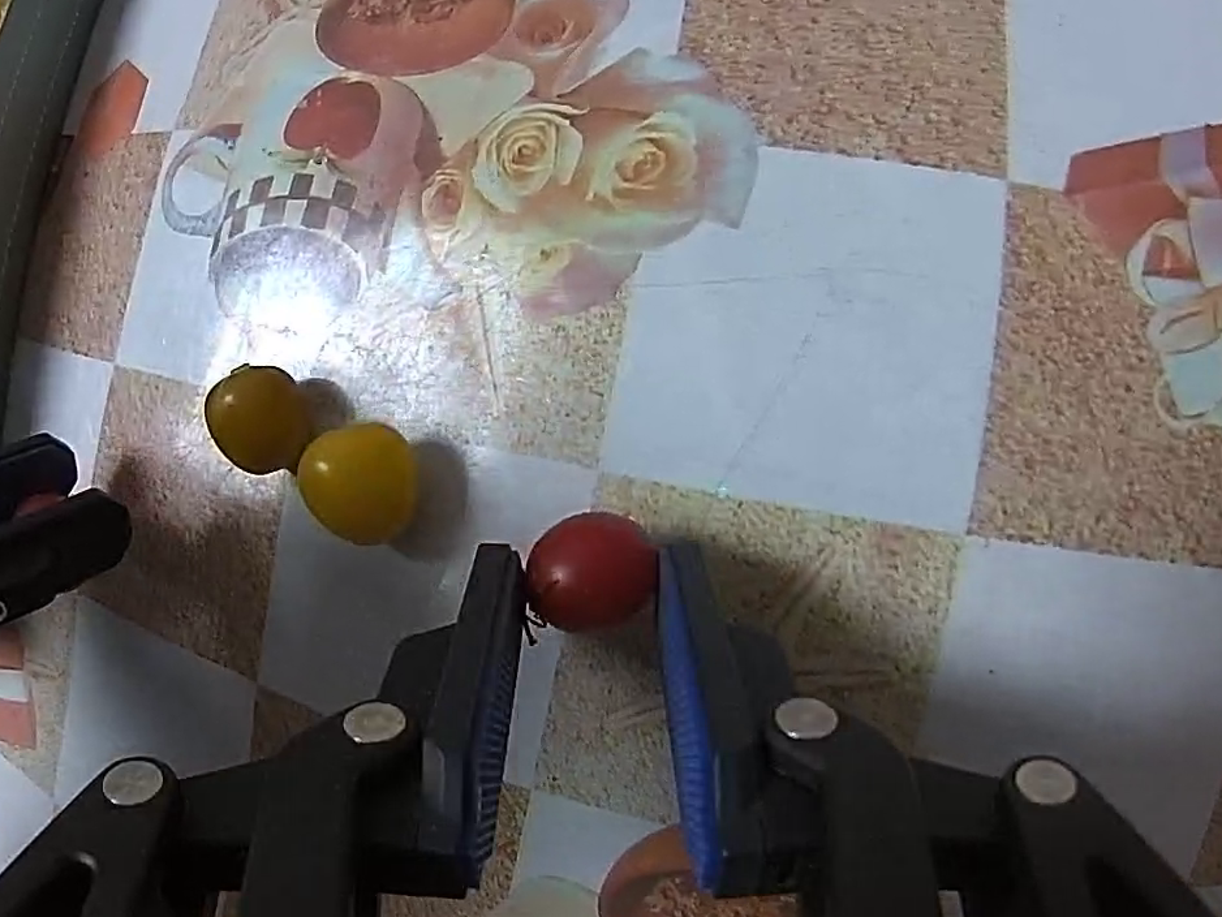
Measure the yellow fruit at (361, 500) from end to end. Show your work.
True size ≈ 2.2 cm
Edges: (347, 427), (370, 543)
Size in the image = √((370 − 347)² + (543 − 427)²) = 118 px
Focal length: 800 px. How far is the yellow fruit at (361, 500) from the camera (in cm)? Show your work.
Depth = focal length × true size ÷ size in the image = 800 × 2.2 ÷ 118 = 14.9 cm
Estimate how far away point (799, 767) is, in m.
0.069
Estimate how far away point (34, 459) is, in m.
0.157
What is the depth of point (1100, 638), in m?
0.113
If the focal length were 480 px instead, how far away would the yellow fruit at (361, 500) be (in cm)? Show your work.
Depth = focal length × true size ÷ size in the image = 480 × 2.2 ÷ 118 = 8.9 cm
